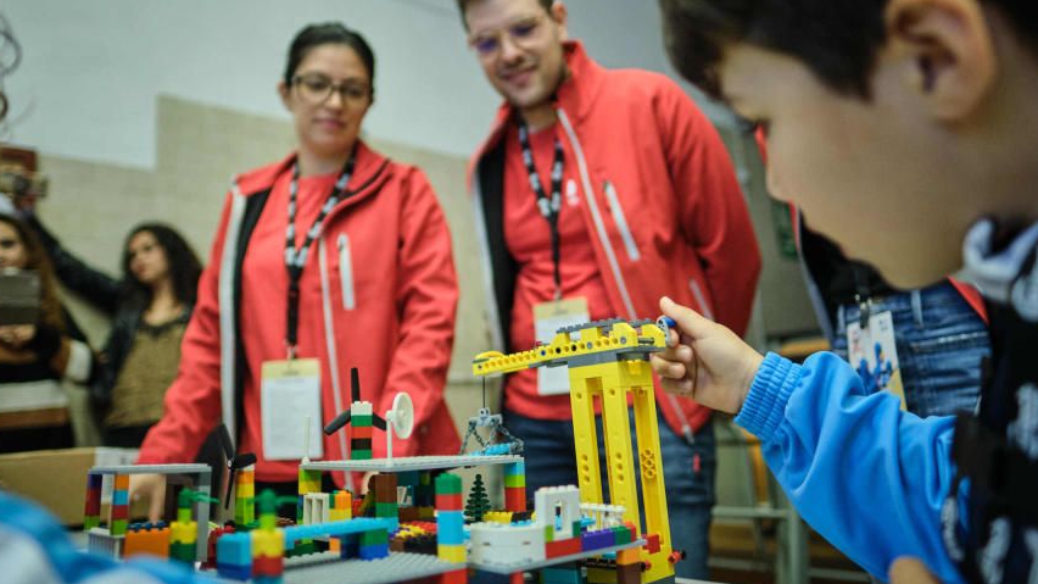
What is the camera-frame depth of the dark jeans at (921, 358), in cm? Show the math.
Edges: (834, 349), (989, 349)
True size parallel to the image plane ≈ 23.3 cm
Size in pixels = 989 - 834 = 155 px
Focal length ≈ 810 px
Distance from the camera = focal length × true size / size in pixels = 810 × 23.3 / 155 = 121.8 cm
